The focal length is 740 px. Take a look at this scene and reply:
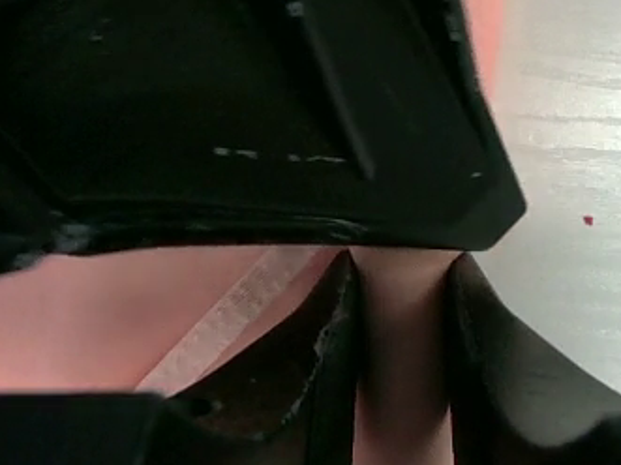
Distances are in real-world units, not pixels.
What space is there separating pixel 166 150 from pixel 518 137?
0.088m

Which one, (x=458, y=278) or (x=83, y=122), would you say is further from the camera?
(x=458, y=278)

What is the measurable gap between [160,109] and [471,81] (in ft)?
0.154

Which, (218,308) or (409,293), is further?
(218,308)

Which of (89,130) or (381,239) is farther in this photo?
(381,239)

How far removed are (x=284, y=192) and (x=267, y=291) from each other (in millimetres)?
72

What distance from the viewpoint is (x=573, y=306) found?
0.481 feet

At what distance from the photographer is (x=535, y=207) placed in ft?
0.486

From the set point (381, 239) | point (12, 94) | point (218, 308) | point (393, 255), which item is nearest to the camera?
point (12, 94)

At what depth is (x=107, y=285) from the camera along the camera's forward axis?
0.175 meters

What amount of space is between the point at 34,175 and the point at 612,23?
0.386 ft

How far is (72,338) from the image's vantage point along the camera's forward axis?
178 millimetres

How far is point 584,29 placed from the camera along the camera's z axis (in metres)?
0.145

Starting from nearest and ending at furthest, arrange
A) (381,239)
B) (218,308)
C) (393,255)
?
(381,239) < (393,255) < (218,308)

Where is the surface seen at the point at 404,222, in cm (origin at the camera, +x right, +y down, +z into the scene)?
(1.4, -0.2, 10.8)

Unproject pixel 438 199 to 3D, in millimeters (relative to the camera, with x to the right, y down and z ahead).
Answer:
(19, -5, 110)

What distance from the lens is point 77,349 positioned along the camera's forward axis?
17.8 cm

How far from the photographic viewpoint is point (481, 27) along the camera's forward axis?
0.493 feet

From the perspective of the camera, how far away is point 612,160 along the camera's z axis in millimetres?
144

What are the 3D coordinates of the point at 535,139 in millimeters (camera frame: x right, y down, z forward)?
(47, -19, 148)

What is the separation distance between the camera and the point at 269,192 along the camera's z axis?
0.094 meters

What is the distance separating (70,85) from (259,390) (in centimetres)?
3.9

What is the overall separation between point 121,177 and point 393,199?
0.130 ft
